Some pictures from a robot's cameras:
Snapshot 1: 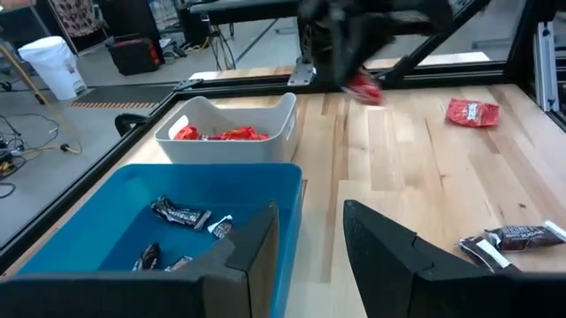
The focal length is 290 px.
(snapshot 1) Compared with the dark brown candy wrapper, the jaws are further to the left in the image.
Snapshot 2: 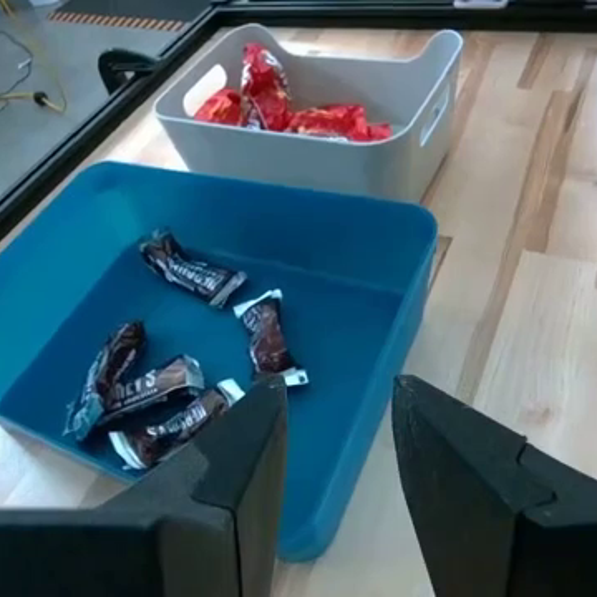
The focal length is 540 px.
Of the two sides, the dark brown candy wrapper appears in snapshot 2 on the left.
